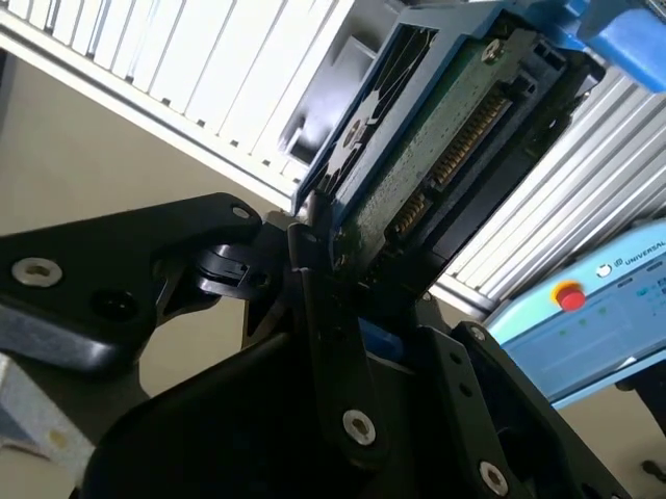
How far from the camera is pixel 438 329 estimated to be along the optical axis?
0.118 m

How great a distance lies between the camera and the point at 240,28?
38.8 cm

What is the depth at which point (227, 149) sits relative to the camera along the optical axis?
1.474ft

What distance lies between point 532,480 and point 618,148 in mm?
469

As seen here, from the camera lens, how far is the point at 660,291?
50.5 cm

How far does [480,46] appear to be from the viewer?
0.106 metres

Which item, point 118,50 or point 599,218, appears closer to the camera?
point 118,50

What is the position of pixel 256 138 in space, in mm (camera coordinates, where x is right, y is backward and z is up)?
(-80, -443, 117)

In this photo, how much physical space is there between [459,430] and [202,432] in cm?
4.6

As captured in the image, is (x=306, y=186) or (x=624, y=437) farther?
(x=624, y=437)

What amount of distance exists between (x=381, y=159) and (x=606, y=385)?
632mm

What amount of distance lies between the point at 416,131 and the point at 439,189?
23 mm

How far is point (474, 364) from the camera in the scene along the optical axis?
113 mm

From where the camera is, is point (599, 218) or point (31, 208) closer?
point (599, 218)

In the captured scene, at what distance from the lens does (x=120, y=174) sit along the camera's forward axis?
1.315m

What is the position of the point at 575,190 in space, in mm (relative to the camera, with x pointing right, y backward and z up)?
(280, -467, 65)

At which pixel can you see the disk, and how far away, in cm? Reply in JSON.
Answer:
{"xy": [441, 135], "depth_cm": 10.6}

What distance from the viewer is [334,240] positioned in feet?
0.437
